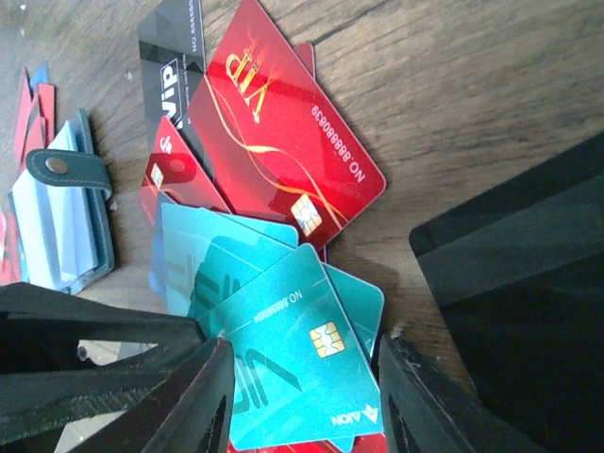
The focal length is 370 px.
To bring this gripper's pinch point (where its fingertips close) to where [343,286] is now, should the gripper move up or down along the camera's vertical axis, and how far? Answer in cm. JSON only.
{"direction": "up", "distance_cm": 1.8}

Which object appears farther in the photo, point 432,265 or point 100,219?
point 100,219

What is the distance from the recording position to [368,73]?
0.096m

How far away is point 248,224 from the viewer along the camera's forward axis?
12.8 centimetres

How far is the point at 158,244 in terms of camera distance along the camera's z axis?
18.0 centimetres

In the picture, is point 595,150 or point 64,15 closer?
point 595,150

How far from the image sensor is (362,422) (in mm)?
102

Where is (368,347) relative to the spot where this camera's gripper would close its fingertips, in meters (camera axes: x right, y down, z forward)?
(0.017, -0.002, 0.004)

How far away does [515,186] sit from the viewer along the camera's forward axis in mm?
74

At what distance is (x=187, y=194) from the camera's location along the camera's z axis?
157 millimetres

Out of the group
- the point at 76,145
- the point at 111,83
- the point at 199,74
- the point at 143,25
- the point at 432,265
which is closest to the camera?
the point at 432,265

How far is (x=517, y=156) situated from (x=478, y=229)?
0.67 inches

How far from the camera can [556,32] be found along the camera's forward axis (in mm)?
68

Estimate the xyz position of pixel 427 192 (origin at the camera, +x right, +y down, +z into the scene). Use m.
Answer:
(0.030, -0.008, 0.087)

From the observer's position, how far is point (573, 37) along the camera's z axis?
67 mm

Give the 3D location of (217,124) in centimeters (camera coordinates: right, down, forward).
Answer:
(-3.1, -3.9, 14.0)

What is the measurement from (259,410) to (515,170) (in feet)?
0.367

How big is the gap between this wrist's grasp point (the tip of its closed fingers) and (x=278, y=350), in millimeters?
28

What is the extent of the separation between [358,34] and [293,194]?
48 millimetres

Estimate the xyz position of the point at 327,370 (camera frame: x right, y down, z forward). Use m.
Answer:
(0.008, 0.043, 0.109)

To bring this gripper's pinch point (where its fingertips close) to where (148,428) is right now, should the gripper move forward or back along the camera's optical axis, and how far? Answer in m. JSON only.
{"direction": "back", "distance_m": 0.040}

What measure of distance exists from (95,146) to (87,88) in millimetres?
39

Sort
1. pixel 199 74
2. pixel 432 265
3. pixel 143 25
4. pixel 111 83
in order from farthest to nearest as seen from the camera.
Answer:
1. pixel 111 83
2. pixel 143 25
3. pixel 199 74
4. pixel 432 265

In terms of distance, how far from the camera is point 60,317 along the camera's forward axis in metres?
0.136

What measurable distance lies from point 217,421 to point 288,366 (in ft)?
0.123

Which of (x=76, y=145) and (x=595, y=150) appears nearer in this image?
(x=595, y=150)

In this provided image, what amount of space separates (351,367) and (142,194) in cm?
14.0
